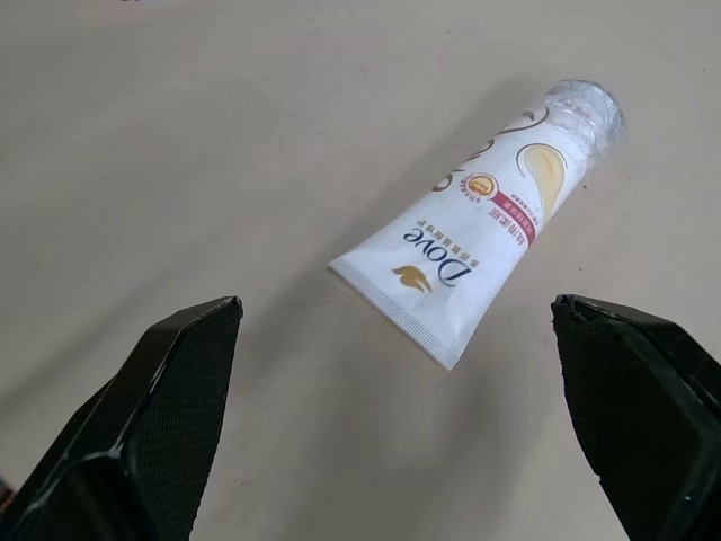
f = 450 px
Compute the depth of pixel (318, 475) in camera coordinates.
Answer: 12.0 cm
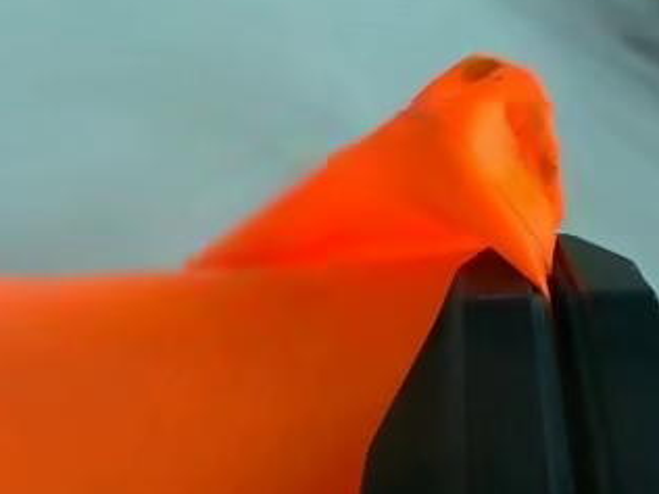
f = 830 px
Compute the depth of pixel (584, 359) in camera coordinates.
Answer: 6.6 cm
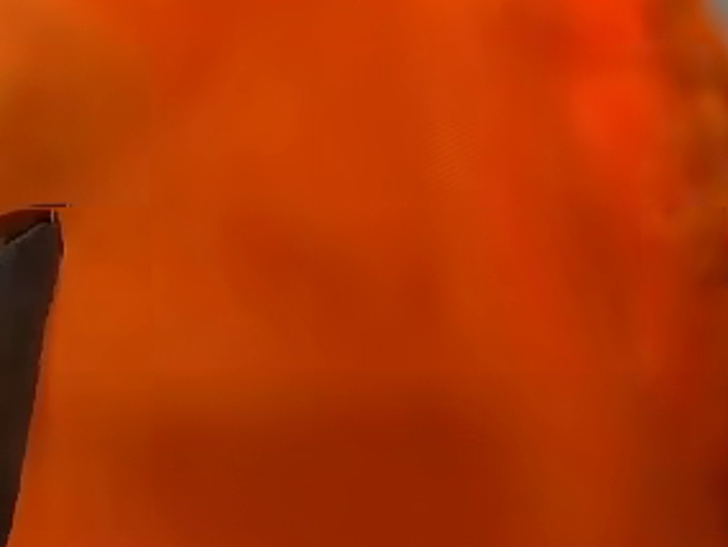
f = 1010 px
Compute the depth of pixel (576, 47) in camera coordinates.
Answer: 10.0 cm
